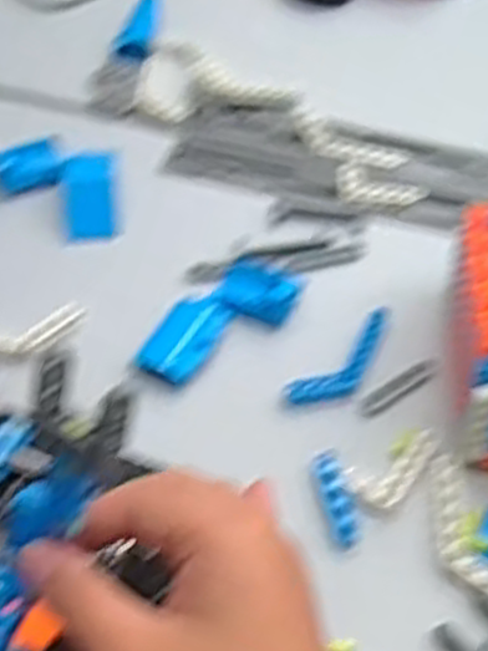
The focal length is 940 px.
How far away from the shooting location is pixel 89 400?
488mm

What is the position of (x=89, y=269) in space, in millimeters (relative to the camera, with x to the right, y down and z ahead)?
(-88, -32, 555)

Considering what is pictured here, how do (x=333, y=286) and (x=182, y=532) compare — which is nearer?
(x=182, y=532)

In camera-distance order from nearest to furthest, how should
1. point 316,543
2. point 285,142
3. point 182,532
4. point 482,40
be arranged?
point 182,532, point 316,543, point 285,142, point 482,40

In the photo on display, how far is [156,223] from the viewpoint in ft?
1.885

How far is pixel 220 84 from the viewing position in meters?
0.661

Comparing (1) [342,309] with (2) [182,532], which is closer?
(2) [182,532]

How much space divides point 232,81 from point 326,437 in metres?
0.297

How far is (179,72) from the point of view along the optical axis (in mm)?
670

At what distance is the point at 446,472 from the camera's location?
0.457m

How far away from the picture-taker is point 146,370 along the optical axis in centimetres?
50.3

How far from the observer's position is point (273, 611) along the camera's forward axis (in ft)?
0.892

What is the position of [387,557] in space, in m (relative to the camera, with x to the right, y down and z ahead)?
(0.068, 0.109, 0.438)

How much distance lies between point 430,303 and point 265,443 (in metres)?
0.134

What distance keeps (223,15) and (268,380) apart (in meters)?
0.395

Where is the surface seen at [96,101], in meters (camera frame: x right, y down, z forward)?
(-0.098, -0.150, 0.650)

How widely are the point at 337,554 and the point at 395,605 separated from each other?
3.6 cm

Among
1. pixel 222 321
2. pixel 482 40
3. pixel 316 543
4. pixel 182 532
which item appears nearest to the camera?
pixel 182 532

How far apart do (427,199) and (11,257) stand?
0.833 ft

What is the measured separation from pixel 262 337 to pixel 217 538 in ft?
0.810

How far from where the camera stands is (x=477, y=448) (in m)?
0.456

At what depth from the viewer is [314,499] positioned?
45.6 cm

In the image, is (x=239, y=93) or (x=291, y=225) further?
(x=239, y=93)
